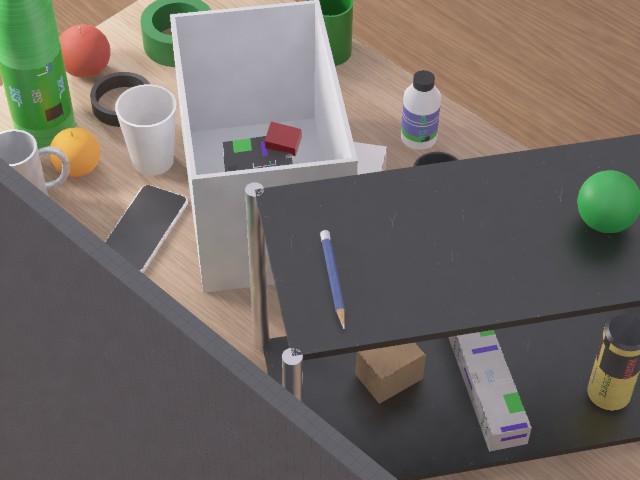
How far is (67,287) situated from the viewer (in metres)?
1.328

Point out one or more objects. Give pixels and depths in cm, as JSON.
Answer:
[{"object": "box", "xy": [390, 369], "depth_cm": 160.0}, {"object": "block", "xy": [283, 138], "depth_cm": 168.8}]

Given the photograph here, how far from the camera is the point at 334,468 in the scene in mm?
1111

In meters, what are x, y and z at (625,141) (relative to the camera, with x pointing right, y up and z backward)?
(0.349, 0.112, -1.524)

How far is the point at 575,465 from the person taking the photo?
1590 mm

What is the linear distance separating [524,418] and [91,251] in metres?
0.599

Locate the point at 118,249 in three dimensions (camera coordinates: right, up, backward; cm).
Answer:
(-27.0, -1.3, -178.8)

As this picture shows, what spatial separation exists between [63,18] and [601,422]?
1.912 meters

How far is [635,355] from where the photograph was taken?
5.034ft

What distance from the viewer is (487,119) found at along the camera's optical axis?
2.906 m

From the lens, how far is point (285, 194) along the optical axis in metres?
1.469

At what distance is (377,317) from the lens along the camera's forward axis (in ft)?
4.469

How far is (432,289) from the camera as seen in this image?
1386mm

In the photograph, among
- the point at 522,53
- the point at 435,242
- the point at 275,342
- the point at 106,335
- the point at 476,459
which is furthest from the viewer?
the point at 522,53

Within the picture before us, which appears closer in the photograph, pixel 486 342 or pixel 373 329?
pixel 373 329

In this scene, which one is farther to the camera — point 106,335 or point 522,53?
point 522,53

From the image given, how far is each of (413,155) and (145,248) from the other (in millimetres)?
410
